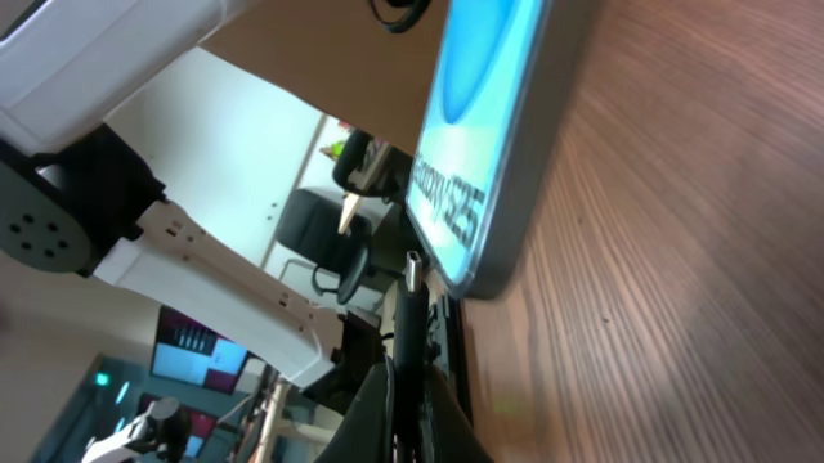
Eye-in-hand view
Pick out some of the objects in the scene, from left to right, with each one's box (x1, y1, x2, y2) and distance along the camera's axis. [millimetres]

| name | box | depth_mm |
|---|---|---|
| black office chair | [276, 189, 402, 305] | 2974 |
| black office chair | [332, 129, 412, 203] | 2009 |
| computer monitor | [406, 0, 596, 298] | 55 |

